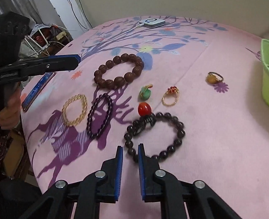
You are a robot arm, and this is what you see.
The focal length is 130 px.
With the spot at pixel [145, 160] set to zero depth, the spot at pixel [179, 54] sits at 12.8 cm.
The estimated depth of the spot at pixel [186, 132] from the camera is 12.9 cm.
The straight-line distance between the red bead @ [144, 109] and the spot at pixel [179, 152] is 6.0 cm.
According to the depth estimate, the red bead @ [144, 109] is 14.1 cm from the camera.
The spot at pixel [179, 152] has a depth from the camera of 11.9 cm.
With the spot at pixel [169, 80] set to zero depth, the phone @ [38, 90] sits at 13.5 cm.
